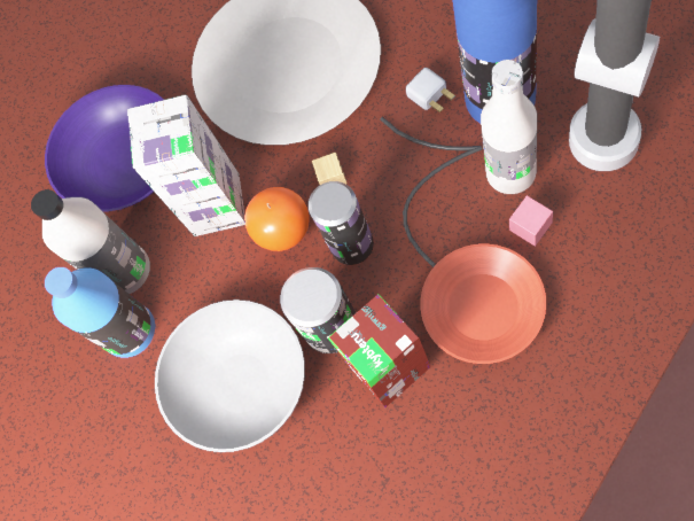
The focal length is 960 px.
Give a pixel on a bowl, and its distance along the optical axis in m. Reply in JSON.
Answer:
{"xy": [98, 149], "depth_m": 1.266}

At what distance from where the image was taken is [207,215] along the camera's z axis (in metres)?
1.153

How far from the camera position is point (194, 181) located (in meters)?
1.069

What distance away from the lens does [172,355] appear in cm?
111.6

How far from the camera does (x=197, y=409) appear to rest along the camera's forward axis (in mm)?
1115

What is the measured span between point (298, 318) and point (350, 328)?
0.194 ft

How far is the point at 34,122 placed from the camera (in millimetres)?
1304

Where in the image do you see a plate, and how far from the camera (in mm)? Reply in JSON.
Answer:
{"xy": [483, 303], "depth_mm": 1105}

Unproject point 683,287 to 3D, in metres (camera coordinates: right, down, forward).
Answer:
(0.378, 0.030, 1.074)

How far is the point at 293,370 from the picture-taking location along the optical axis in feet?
3.616

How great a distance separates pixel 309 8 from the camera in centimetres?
128.0

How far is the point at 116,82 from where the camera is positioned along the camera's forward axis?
130.3 cm

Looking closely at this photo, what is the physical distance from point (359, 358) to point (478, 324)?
0.606 feet

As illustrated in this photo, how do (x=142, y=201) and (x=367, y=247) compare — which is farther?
(x=142, y=201)

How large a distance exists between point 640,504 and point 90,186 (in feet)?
3.765

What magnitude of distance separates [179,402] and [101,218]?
0.226m

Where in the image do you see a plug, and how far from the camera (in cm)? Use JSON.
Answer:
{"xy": [428, 90], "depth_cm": 118.7}

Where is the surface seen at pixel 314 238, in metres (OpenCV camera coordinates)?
(-0.039, -0.027, 1.174)
